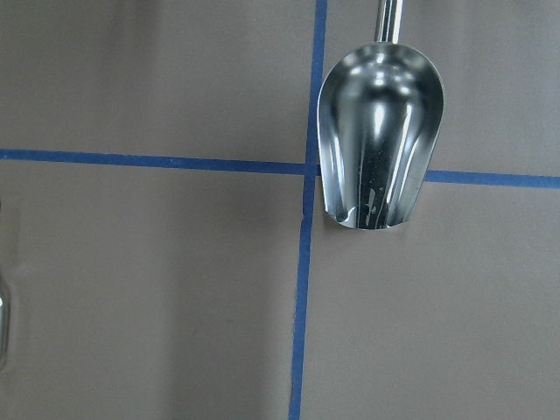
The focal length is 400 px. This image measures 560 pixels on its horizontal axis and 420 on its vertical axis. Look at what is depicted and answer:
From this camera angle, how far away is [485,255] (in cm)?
34.4

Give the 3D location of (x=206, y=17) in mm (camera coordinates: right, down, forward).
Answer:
(-68, -176, 370)

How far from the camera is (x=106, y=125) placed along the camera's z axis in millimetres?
375

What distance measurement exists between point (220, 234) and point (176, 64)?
161mm

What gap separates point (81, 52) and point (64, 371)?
0.30 m

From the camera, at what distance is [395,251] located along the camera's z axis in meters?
0.35

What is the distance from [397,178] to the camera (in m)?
0.32

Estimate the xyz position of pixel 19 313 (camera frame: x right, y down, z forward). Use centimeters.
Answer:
(-24.4, 9.8, 37.7)

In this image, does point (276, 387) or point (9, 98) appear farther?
point (9, 98)

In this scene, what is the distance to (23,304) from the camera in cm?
37.7

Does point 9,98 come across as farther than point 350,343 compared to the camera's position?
Yes

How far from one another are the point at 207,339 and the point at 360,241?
0.16 metres

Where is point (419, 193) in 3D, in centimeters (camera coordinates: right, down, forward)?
(12.0, -1.3, 35.1)

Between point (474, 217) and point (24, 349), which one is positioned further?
point (24, 349)

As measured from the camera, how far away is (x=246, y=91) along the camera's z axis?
0.36 m

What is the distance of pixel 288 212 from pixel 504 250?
187 mm

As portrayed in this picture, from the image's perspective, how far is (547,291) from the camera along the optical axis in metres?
0.34

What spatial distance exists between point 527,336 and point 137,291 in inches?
13.38

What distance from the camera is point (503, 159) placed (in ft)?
1.13

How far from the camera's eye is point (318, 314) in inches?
13.94

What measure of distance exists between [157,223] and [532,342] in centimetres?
33.9
